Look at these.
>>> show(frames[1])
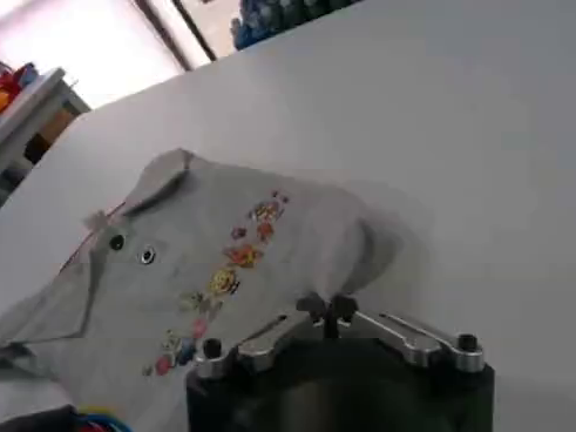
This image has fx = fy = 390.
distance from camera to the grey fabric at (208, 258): 29 centimeters.
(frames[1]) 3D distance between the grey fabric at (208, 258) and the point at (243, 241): 3 centimeters.
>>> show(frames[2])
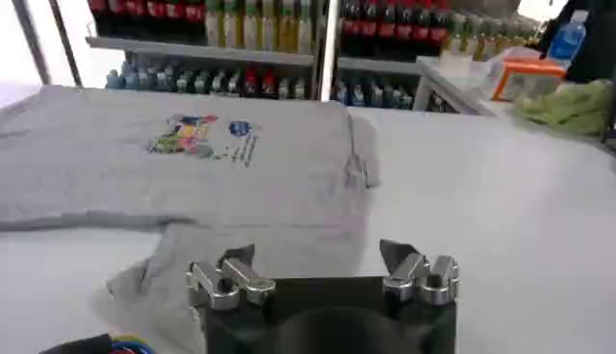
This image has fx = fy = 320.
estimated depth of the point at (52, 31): 178 centimeters.
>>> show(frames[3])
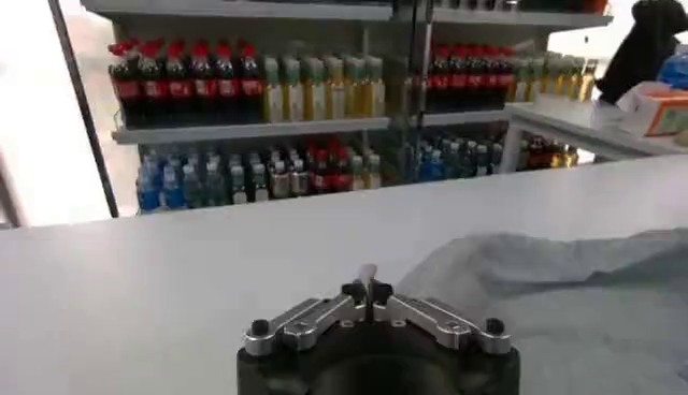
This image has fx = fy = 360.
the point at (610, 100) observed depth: 130 centimeters.
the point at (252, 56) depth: 111 centimeters.
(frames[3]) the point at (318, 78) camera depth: 119 centimeters.
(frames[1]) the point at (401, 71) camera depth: 36 centimeters.
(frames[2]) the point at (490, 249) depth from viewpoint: 33 centimeters.
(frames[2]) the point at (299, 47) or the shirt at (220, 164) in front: The shirt at (220, 164).
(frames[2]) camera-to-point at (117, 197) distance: 34 centimeters.
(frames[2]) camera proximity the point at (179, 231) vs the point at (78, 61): The point at (179, 231).
